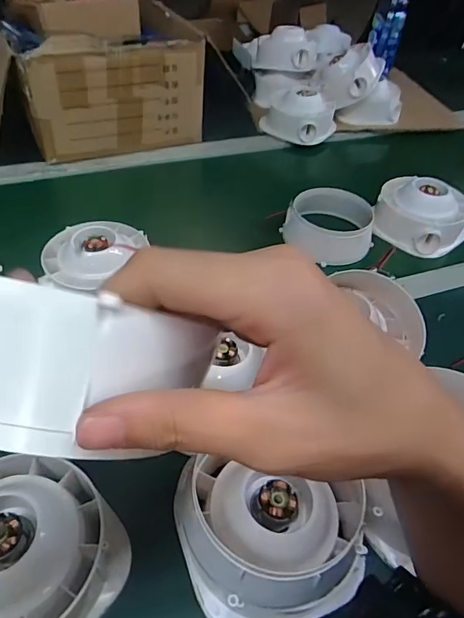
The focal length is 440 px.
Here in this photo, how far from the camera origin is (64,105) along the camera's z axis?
676 mm

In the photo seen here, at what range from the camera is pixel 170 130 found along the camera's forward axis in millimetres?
784

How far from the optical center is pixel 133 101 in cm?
72.2

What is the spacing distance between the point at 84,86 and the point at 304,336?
69.3 cm

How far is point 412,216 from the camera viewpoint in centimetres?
64.1

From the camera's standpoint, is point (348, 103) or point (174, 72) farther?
point (348, 103)

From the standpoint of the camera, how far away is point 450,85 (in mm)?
1527

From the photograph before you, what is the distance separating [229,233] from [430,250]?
0.366 m

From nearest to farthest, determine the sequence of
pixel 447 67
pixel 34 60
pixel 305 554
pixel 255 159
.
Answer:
pixel 305 554, pixel 34 60, pixel 255 159, pixel 447 67

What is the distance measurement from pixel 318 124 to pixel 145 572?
2.585ft

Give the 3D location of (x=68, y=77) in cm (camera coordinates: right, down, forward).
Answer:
(-24.7, -34.9, 65.5)

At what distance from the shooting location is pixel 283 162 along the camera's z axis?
2.689 feet

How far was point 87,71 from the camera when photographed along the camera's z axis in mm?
661

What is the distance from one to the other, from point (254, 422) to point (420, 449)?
5.9 cm

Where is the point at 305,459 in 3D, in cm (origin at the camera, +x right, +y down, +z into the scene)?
(2.2, 4.6, 13.3)

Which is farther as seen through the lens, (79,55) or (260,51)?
(260,51)

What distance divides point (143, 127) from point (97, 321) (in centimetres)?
71.7

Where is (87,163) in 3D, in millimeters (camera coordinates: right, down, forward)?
(-251, -250, 747)

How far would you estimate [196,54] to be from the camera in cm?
71.7

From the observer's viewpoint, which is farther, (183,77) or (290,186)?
(290,186)

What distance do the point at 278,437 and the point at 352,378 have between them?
2.9cm

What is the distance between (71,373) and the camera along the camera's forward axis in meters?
0.127

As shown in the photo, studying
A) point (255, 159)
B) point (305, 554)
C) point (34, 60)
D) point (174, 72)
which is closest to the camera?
point (305, 554)
